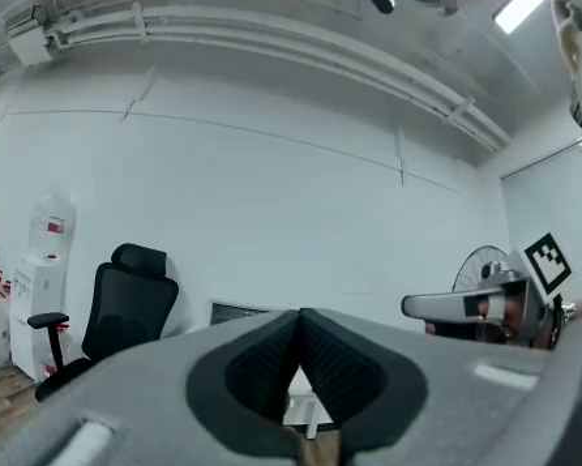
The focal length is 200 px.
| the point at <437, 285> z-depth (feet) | 5 |
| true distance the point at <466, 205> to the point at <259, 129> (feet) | 8 |
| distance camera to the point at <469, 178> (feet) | 7 |
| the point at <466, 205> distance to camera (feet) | 6 |
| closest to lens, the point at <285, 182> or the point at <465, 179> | point at <285, 182> |
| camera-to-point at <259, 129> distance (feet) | 5 |
